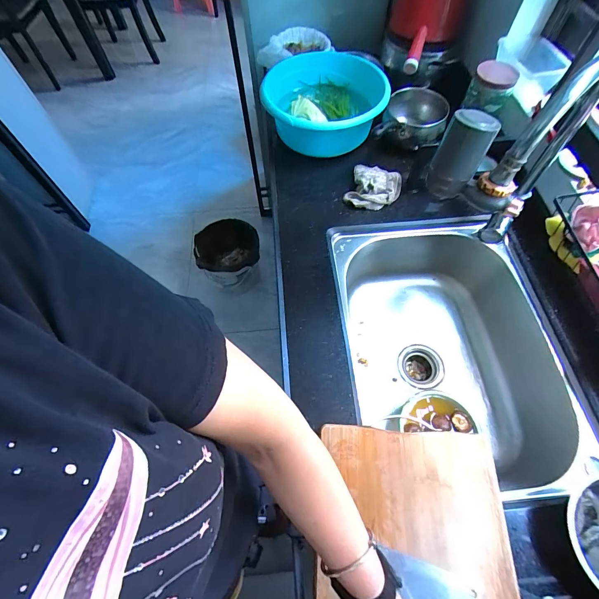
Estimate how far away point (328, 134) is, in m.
0.825
